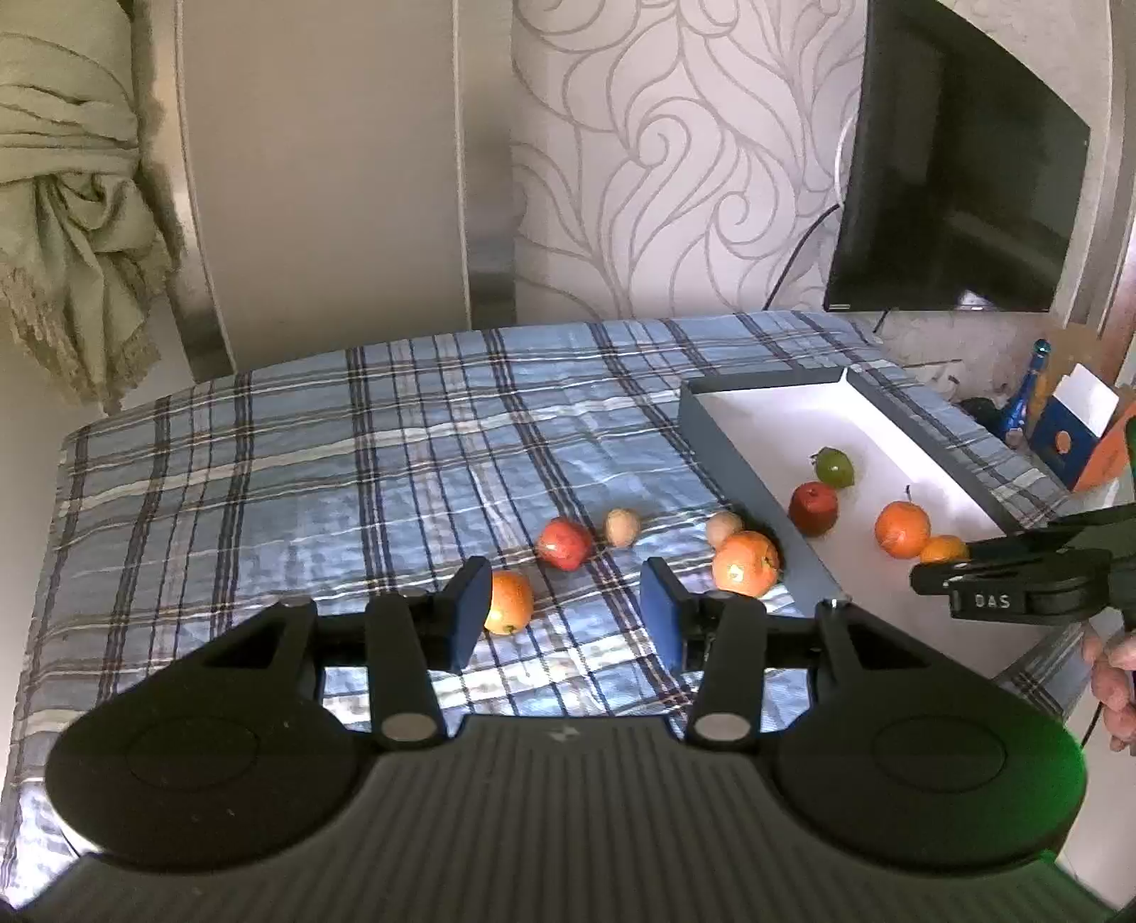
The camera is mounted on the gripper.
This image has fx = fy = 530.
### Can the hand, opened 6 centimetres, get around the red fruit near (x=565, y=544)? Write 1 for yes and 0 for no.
1

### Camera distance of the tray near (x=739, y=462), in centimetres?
32.7 centimetres

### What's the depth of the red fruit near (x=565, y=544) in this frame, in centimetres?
29.0 centimetres

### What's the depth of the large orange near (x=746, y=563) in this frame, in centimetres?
27.2 centimetres

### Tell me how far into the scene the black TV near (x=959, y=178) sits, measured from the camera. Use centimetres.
61.4 centimetres

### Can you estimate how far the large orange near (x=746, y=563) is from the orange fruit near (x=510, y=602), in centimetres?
12.7 centimetres

